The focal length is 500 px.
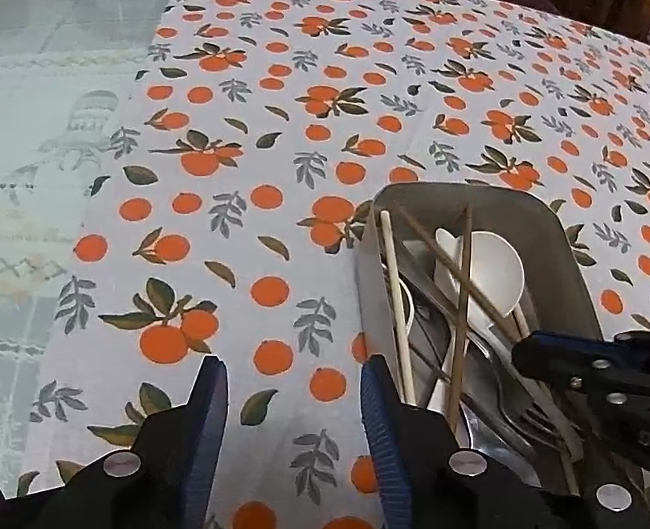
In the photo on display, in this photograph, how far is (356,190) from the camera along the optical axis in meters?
0.34

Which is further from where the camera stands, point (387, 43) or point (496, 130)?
point (387, 43)

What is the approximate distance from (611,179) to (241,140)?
1.095ft

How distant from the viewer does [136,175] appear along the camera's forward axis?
12.79 inches

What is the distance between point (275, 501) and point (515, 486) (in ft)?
0.56

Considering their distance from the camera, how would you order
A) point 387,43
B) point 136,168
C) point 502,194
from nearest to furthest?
point 502,194 < point 136,168 < point 387,43

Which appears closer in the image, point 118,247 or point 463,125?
point 118,247

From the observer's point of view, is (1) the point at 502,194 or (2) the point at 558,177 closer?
(1) the point at 502,194

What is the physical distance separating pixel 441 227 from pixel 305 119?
15.3 centimetres

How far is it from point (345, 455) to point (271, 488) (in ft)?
0.13

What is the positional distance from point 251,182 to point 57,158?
156mm

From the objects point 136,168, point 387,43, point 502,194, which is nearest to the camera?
point 502,194

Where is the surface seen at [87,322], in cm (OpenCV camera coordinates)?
(-13.5, 3.4, 25.8)

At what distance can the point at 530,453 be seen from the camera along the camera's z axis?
24.3 centimetres

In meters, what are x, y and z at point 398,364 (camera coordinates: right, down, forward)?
(0.038, 0.051, 0.249)

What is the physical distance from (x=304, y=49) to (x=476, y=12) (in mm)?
279

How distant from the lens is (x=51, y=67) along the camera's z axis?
1.316 feet

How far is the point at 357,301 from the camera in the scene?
291mm

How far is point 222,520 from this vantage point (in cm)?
20.9

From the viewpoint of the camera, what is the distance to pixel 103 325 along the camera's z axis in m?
0.26

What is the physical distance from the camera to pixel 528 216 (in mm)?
291

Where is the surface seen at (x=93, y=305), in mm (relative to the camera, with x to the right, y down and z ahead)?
(-134, 24, 264)

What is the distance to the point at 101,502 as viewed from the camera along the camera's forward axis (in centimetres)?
7.0
